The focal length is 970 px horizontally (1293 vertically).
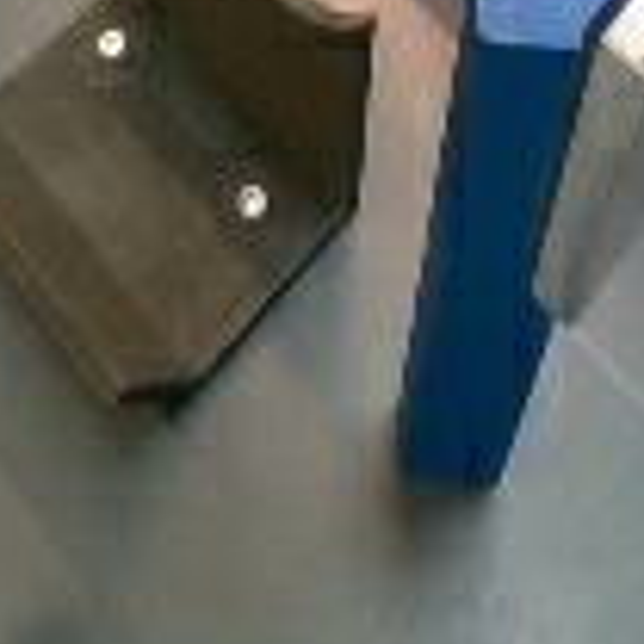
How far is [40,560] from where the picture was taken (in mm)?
292

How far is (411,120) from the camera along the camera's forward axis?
35.9cm

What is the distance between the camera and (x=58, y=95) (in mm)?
348

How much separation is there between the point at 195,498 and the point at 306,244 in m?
0.07

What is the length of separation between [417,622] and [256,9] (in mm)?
152

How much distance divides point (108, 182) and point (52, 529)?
0.09m

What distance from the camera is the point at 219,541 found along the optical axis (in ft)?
0.97

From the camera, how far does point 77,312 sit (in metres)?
0.28

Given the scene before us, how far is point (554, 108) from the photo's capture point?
18.7 centimetres

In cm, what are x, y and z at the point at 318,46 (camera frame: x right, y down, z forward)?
(-0.1, -6.4, 29.6)

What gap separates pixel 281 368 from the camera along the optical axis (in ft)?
1.05

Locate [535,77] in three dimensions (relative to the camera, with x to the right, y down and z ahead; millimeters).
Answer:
(40, -35, 182)

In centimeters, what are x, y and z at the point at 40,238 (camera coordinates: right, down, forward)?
(-8.9, -2.0, 30.2)

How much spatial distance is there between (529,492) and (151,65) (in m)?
0.18

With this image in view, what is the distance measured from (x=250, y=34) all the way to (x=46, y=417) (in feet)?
0.38

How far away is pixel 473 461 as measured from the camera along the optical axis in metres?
0.29

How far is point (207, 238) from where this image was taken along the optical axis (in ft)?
1.08
